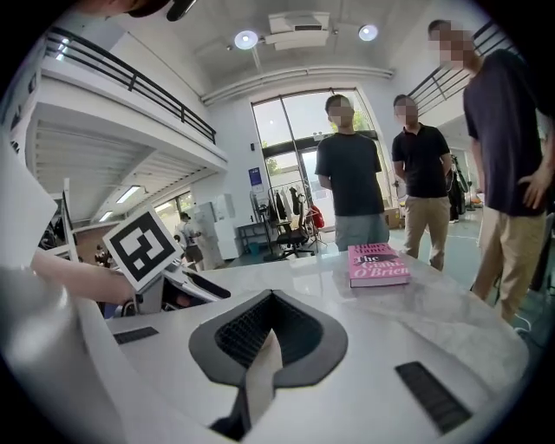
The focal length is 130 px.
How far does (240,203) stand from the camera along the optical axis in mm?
3341

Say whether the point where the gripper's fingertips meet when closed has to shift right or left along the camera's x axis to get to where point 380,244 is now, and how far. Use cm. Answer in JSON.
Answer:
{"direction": "right", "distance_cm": 41.9}

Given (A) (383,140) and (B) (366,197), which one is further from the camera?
(A) (383,140)

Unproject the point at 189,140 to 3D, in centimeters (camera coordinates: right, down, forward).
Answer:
(-155.7, -155.4, 189.2)

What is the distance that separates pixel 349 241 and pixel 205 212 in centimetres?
329.4

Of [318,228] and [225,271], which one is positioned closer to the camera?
[225,271]

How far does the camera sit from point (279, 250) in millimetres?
2824

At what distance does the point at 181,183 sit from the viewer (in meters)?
3.400

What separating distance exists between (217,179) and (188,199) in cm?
127.9

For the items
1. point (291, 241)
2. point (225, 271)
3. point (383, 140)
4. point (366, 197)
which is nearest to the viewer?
point (225, 271)

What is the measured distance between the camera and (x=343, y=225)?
2.747 feet

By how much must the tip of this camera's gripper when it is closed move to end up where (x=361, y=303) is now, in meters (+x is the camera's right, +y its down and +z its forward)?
(0.207, 0.126, 0.139)

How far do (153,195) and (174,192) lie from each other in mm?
958

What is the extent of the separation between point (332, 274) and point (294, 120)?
169.65 inches

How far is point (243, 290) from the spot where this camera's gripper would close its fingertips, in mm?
382

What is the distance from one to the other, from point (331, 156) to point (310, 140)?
3.183m

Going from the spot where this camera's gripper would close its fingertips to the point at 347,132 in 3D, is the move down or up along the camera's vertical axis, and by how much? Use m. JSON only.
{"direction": "up", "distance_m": 0.716}

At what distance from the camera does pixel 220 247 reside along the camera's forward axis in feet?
10.116

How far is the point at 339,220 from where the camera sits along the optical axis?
863 mm

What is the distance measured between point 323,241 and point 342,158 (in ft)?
7.695

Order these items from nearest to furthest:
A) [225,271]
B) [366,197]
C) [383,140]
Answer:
[225,271] → [366,197] → [383,140]

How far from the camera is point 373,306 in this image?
221 mm

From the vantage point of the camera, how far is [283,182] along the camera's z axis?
3.407 metres

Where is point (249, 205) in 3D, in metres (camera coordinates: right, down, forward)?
(-0.660, -0.539, 3.313)

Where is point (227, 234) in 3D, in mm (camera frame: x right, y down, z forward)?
(-1131, 205, 3029)

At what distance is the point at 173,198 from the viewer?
12.192 ft

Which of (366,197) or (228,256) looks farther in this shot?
(228,256)
